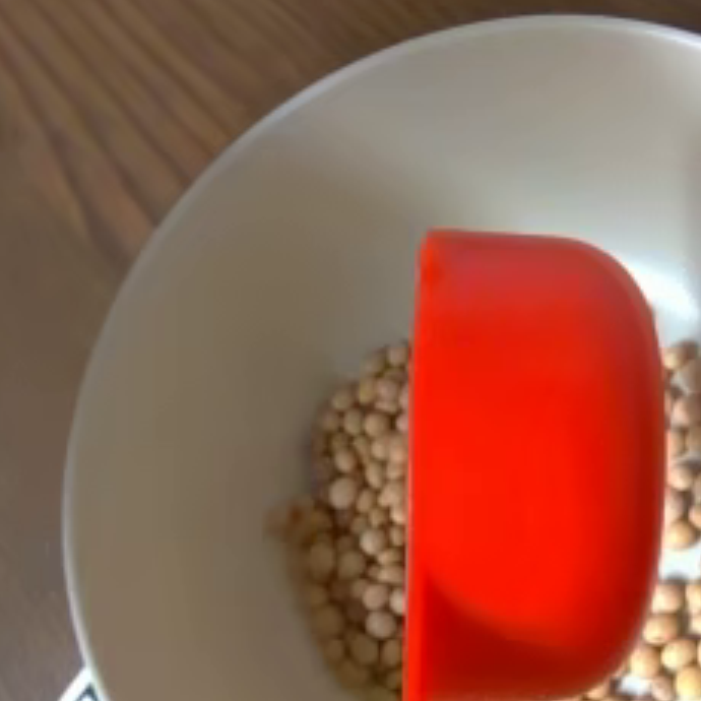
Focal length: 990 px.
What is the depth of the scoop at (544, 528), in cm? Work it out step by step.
Actual size ≈ 2.7 cm
Opposite edges: (410, 524), (657, 532)
Apparent size = sqrt((657 - 410)^2 + (532 - 524)^2) = 247 px
Depth = focal length * actual size / apparent size = 990 * 2.7 / 247 = 10.8 cm
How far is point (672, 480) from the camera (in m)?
0.217
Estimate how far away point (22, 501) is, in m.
0.333
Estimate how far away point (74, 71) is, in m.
0.360
